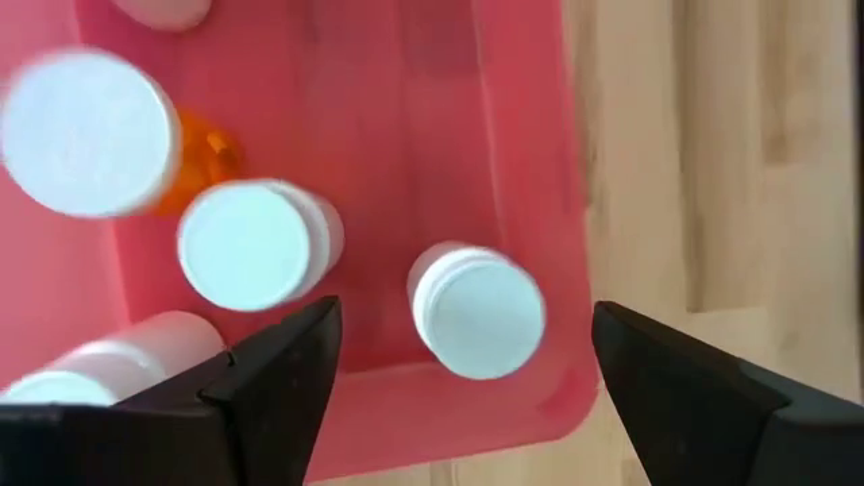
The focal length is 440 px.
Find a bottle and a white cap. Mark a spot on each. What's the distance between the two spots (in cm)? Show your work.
Bottle: at (259, 234), depth ≈ 12.0 cm
White cap: at (88, 116), depth ≈ 11.8 cm
Offset across the image ≈ 5.6 cm
Depth offset = 12.0 - 11.8 = 0.2 cm
Distance = √(offset across the image² + depth offset²) = √(5.6² + 0.2²) = 5.6 cm
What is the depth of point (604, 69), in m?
0.198
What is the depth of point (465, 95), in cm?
19.3
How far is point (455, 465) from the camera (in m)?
0.204
